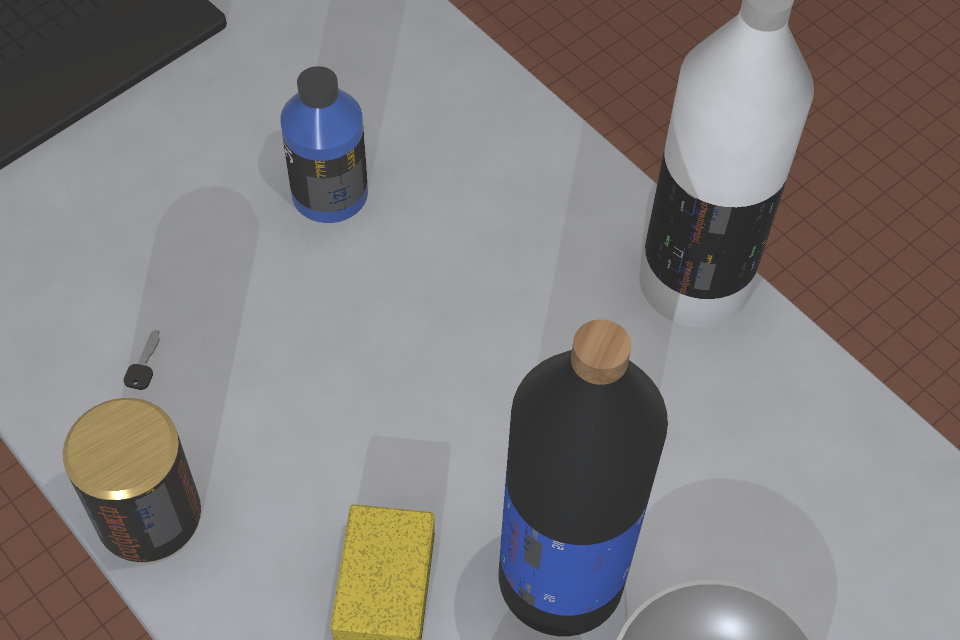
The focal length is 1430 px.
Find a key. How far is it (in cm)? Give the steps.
Position in the image: (141, 368)
Edges: (133, 387), (158, 330)
Apparent span = √((158 - 133)² + (387 - 330)²) = 62 px
True span ≈ 4.9 cm
Depth = focal length × true span / apparent span = 1430 × 4.9 / 62 = 113.0 cm
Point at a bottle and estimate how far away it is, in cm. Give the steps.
Position in the image: (324, 148)
Edges: (285, 150), (363, 138)
Apparent span = √((363 - 285)² + (150 - 138)²) = 79 px
True span ≈ 6.0 cm
Depth = focal length × true span / apparent span = 1430 × 6.0 / 79 = 108.6 cm
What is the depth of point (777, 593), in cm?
99.6
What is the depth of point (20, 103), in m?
1.202
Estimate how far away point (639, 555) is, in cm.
100.9
